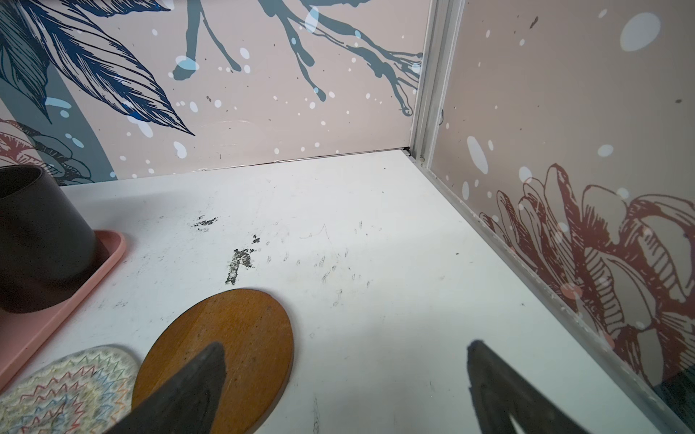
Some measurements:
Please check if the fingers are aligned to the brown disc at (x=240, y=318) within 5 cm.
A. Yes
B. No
B
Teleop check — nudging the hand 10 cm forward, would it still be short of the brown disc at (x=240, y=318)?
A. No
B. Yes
A
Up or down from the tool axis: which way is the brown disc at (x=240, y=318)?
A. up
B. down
B
